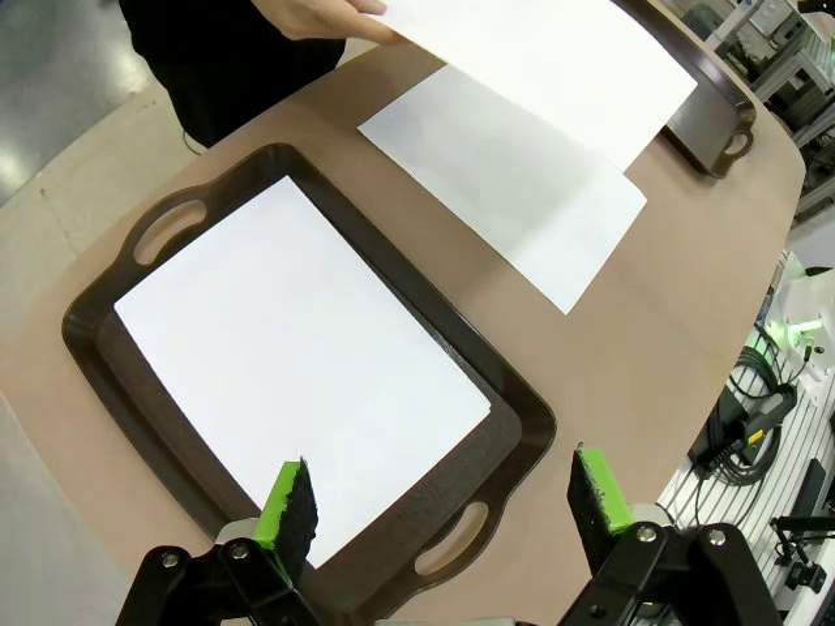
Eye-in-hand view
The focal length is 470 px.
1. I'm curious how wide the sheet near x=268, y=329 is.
Approx. 21.3 centimeters.
